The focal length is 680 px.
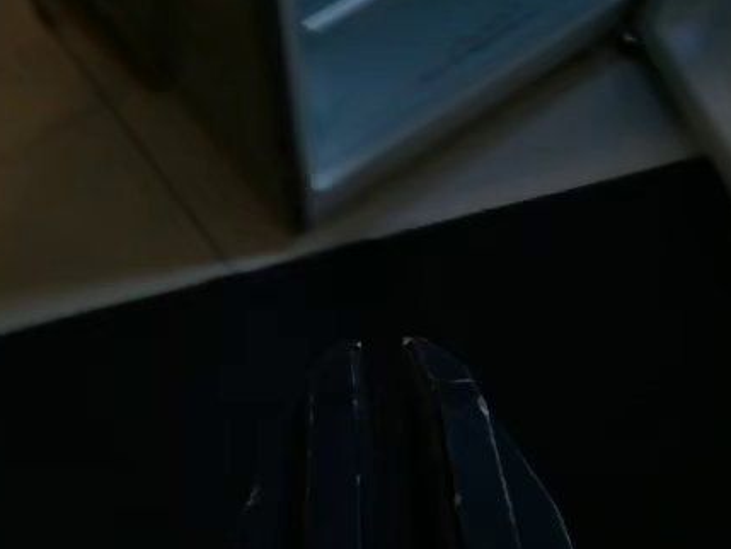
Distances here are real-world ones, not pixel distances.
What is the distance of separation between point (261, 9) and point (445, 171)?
0.38 m

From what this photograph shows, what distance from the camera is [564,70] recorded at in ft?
2.69

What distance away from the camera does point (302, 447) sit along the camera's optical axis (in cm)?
7.6

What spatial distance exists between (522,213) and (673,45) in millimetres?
255

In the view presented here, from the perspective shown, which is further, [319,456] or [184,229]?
[184,229]

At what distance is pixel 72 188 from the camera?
2.584ft

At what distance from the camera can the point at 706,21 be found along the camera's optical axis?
2.320ft

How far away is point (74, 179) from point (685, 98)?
714 mm

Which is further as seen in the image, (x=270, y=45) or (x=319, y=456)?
(x=270, y=45)

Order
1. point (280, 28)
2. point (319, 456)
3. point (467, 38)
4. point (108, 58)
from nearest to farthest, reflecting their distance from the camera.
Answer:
point (319, 456)
point (280, 28)
point (467, 38)
point (108, 58)

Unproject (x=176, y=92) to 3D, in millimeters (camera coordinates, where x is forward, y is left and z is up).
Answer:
(821, 230, 220)

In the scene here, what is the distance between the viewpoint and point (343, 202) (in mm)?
730

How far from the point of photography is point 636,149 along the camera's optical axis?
2.566ft

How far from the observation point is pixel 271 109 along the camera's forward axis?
519 millimetres

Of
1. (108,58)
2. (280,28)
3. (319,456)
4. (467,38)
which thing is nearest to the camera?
(319,456)

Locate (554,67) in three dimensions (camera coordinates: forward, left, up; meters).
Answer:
(0.799, -0.219, 0.239)

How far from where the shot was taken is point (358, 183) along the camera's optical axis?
718 millimetres

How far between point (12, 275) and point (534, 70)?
633mm

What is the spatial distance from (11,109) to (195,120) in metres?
0.23

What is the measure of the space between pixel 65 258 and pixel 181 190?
153 millimetres

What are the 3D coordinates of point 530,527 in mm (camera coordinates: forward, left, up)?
(68, -17, -26)

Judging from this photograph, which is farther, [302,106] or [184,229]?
[184,229]

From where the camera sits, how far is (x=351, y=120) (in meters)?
0.67
